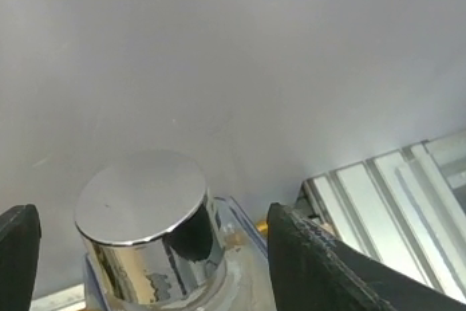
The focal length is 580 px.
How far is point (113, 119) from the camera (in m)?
0.27
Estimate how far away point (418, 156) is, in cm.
42.9
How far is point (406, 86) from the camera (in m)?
0.34
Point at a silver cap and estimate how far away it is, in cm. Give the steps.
Position in the image: (146, 211)
Edge pixels: (120, 159), (188, 301)
Size in the image = √((188 − 120)² + (301 − 159)²) = 157 px
Physical size ≈ 3.8 cm
Distance from the camera = focal length × physical size / size in the image = 580 × 3.8 / 157 = 14.0 cm
